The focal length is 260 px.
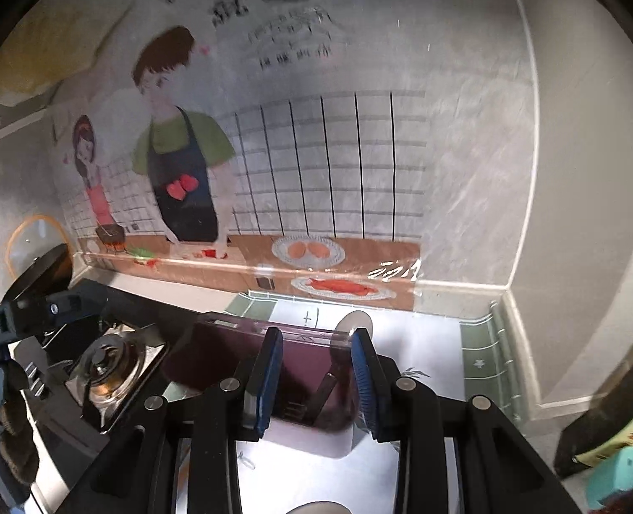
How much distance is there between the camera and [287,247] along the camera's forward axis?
1.313 feet

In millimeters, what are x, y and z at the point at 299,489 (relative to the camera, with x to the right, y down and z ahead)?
(-17, 229, 177)

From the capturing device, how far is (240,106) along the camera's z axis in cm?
29.9

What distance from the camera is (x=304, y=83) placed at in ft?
0.863

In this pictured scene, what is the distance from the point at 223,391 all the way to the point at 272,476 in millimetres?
221

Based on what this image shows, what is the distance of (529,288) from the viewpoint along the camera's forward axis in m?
0.241

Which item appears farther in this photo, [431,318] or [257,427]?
[431,318]

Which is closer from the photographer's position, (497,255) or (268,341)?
(268,341)

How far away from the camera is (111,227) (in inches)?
21.81

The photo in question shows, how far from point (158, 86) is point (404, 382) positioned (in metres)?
0.504

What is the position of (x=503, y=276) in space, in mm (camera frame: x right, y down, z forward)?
(271, 25, 304)

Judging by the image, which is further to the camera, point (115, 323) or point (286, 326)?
point (115, 323)

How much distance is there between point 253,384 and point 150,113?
48.6 cm

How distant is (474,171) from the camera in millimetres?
255

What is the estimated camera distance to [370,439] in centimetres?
22.0

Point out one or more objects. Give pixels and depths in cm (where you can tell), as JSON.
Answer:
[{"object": "utensil box", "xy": [292, 378]}, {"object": "round-headed utensil", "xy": [351, 324]}, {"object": "gas burner", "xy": [107, 361], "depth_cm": 29.3}, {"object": "cartoon kitchen mural", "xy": [250, 185], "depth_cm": 36.1}]

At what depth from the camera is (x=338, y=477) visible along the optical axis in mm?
186

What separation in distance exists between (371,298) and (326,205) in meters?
0.154
